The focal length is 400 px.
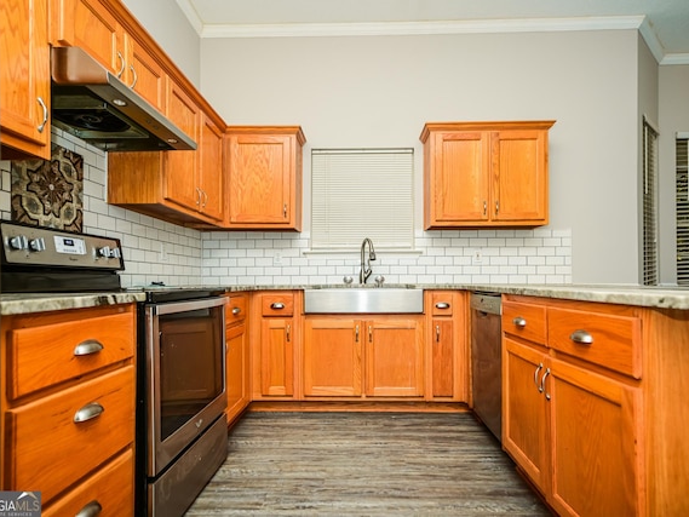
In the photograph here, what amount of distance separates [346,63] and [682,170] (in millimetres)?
3323

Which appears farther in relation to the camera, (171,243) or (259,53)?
(259,53)

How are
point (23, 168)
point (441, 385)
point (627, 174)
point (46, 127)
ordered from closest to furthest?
point (46, 127), point (23, 168), point (441, 385), point (627, 174)

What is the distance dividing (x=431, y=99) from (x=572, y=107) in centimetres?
122

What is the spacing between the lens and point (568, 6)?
3.30 m

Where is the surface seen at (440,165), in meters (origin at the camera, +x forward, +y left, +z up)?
(3.16, -0.76, 0.74)

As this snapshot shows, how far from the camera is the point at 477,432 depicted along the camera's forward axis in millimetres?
2482

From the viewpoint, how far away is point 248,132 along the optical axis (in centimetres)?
321

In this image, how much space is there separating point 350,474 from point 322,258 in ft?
6.30

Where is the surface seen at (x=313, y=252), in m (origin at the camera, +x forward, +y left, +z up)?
(3.55, 0.28, 0.05)

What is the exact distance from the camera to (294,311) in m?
2.92

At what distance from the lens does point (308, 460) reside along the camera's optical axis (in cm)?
212

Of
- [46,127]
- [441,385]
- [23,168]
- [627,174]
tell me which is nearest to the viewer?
[46,127]

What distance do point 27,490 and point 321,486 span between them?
48.6 inches

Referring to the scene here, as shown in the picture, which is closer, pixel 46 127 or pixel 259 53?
pixel 46 127

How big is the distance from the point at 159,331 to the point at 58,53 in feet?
3.44

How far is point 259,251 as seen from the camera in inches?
140

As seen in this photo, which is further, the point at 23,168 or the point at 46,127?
the point at 23,168

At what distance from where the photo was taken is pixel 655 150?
3744 millimetres

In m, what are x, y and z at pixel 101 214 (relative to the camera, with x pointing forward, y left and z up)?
(2.21, 1.33, 0.24)

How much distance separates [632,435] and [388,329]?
1.85m

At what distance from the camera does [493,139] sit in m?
3.12

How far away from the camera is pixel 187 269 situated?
10.7 ft
